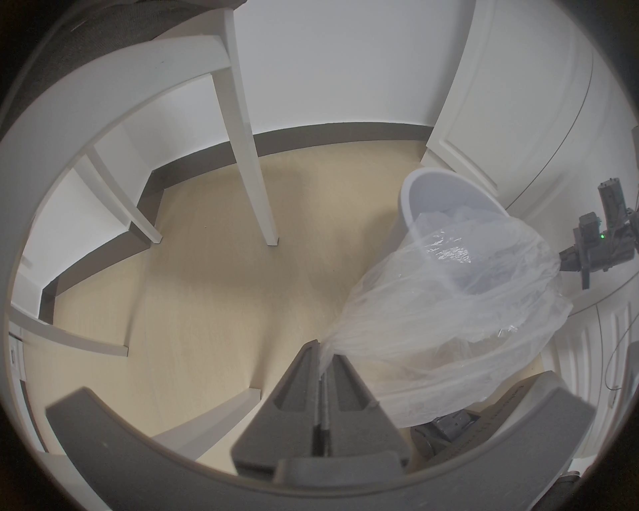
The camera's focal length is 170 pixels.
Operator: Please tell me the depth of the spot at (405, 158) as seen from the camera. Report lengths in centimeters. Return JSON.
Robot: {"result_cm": 64.5}
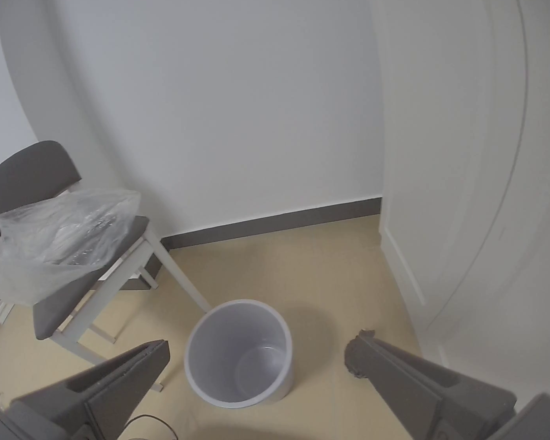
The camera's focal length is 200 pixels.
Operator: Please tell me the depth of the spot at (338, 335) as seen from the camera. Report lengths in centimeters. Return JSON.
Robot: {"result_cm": 53.2}
